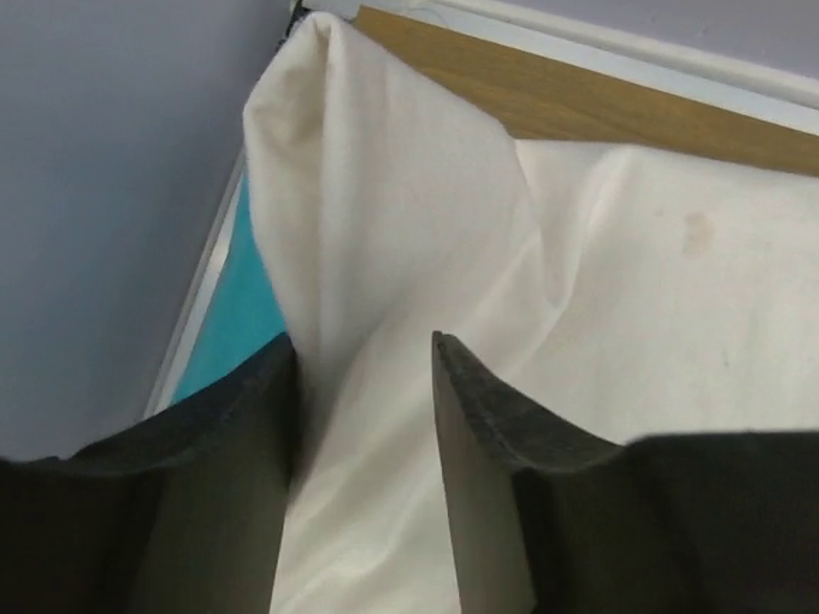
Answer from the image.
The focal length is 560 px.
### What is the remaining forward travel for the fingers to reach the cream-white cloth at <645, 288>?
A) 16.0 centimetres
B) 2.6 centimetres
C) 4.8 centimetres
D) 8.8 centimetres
C

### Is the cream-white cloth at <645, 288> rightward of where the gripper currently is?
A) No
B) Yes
B

